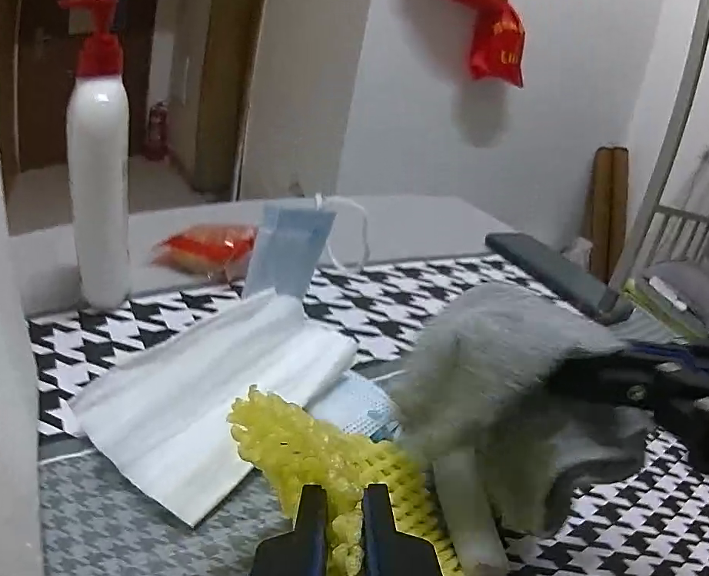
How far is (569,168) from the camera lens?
1904mm

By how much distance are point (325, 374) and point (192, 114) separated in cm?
285.1

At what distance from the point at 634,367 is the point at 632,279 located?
144.1 cm

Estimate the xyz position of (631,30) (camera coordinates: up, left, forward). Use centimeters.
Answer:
(124.3, -123.7, 165.8)

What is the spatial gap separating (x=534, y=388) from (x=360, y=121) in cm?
129.1

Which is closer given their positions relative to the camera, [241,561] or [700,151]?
[241,561]

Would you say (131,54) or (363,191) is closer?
(363,191)

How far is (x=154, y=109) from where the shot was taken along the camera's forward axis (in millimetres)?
3179

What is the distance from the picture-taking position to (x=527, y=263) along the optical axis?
44.9 centimetres

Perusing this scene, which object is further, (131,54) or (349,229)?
(131,54)

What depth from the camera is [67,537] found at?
13.9 centimetres

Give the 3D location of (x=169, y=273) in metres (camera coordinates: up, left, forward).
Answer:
(0.014, 0.135, 0.329)

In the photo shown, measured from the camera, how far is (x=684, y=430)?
0.306 ft

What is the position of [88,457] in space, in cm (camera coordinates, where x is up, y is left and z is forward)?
(-7.1, 11.9, 17.6)

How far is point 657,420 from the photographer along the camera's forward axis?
107 millimetres

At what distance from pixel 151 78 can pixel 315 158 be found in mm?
2466

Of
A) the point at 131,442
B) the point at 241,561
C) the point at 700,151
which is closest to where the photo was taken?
the point at 241,561

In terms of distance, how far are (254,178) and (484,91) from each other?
3.231 ft

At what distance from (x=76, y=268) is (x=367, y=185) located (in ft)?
3.927

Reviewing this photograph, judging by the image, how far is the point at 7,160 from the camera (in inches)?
94.90

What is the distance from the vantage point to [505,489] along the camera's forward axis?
6.04 inches

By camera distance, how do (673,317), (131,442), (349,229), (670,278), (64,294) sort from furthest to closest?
(670,278) → (673,317) → (349,229) → (64,294) → (131,442)

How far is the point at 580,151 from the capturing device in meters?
1.887
